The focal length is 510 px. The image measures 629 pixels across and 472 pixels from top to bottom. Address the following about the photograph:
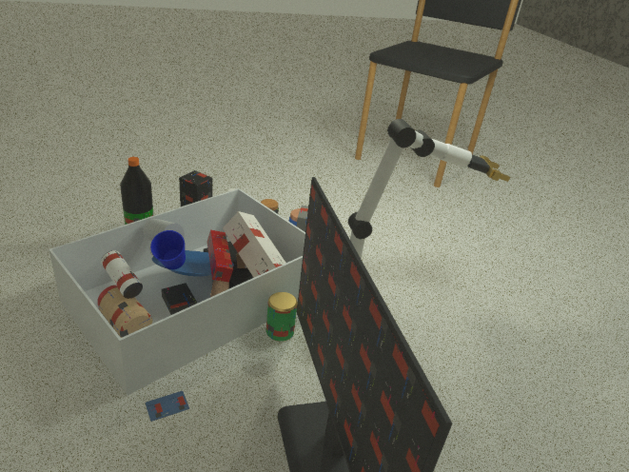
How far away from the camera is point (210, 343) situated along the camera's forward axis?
1.230 m

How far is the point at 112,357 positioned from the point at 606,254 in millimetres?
1647

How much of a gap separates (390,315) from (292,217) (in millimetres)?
902

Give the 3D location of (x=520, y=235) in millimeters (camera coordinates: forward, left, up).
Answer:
(1887, -737, 1)

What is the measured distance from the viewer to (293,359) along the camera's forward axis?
1.258m

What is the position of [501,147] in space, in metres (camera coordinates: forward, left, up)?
(2.598, -0.923, 0.438)

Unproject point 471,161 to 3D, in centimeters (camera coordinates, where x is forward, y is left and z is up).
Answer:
(142.8, -42.9, 20.5)

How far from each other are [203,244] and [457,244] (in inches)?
34.21

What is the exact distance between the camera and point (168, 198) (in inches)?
72.91

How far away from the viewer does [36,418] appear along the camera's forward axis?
1.032m

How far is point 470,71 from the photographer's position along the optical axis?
1.961m

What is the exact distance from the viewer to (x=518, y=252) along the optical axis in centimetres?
178.8

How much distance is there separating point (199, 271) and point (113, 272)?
22.4 cm

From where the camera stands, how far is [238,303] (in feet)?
4.045

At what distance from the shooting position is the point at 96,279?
4.531ft

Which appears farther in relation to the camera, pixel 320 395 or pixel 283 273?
pixel 283 273

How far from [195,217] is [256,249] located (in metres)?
0.310

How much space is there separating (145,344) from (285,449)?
1.210 feet

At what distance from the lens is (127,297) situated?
1233 mm
